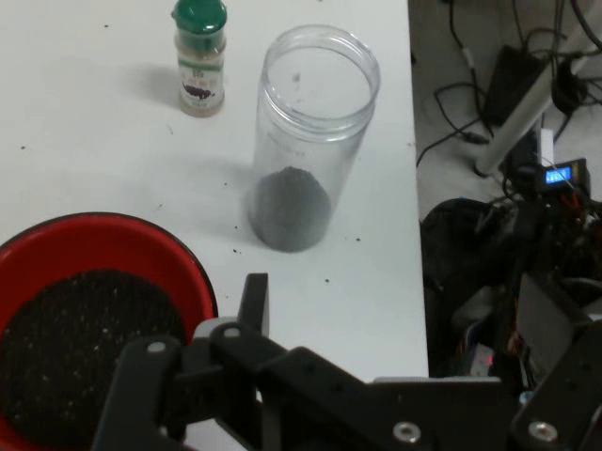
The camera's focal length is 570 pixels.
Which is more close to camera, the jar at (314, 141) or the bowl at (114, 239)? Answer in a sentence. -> Between the bowl at (114, 239) and the jar at (314, 141), the nearer to the camera turns out to be the jar.
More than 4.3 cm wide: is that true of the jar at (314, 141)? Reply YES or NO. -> YES
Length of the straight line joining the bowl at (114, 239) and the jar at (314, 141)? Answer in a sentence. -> The real-world distance between the bowl at (114, 239) and the jar at (314, 141) is approximately 0.163 m.
